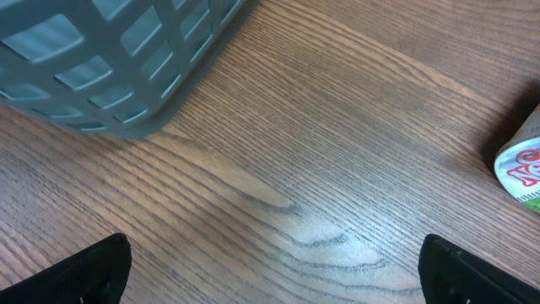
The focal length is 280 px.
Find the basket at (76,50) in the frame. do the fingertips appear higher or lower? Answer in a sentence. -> The fingertips are lower in the frame.
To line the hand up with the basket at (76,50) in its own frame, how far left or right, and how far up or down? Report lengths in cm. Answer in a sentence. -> Go 7.2cm to the left and 6.2cm up.
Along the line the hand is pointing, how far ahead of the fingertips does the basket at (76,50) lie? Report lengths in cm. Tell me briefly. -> About 3.8cm along the axis.
